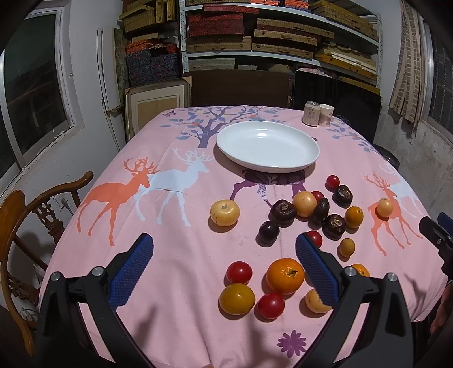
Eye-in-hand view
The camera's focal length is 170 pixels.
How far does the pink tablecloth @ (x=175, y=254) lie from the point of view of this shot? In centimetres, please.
21.7 centimetres
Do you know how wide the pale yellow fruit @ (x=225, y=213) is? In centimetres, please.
4.3 centimetres
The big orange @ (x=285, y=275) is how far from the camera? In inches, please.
6.5 inches
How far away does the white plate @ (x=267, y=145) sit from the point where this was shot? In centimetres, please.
44.3 centimetres
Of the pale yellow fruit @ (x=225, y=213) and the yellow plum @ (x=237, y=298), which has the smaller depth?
the yellow plum
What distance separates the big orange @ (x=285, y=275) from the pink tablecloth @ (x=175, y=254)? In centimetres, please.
14.3 centimetres
